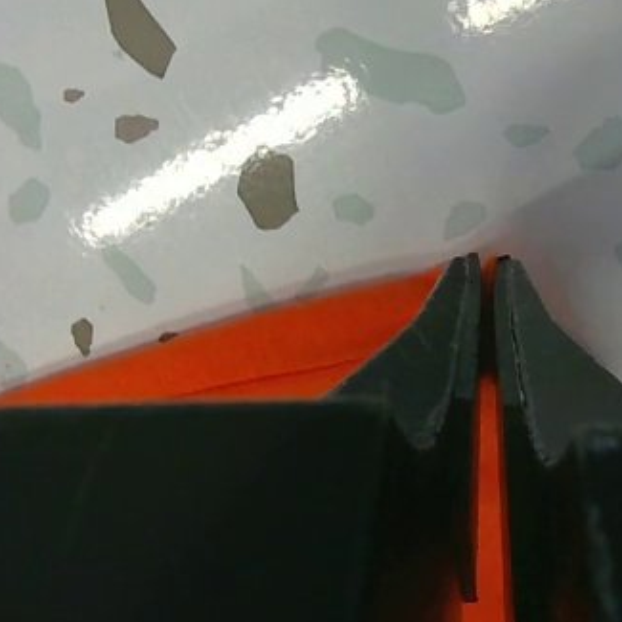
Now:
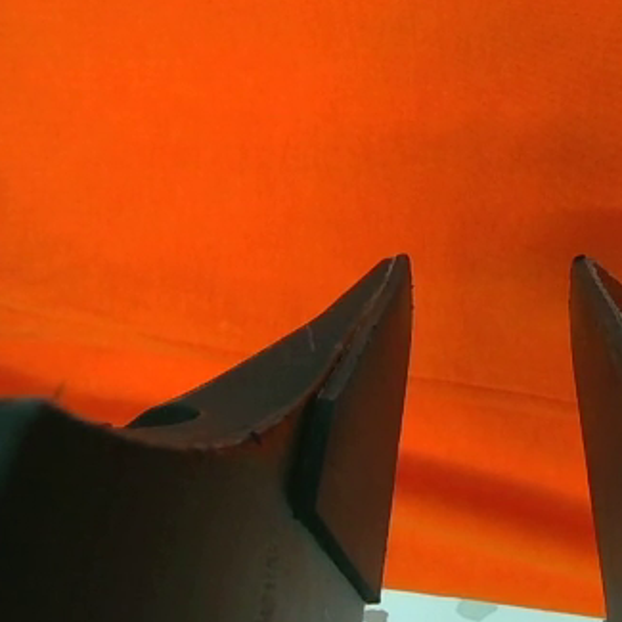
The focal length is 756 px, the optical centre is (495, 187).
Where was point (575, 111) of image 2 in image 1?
out of view
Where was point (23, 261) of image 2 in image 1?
out of view
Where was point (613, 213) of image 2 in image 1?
out of view
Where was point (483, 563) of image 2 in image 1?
out of view
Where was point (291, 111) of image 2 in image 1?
out of view
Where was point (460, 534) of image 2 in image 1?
out of view
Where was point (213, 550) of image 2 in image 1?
on the gripper
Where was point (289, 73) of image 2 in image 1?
out of view
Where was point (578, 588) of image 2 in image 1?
out of view
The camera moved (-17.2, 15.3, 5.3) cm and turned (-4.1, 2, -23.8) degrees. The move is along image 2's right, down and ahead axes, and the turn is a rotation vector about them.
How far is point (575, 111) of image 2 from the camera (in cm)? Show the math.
Same point in image 1: out of view, so can't triangulate
Depth: about 18.1 cm
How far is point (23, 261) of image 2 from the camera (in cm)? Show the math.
Same point in image 1: out of view, so can't triangulate
Depth: about 22.7 cm
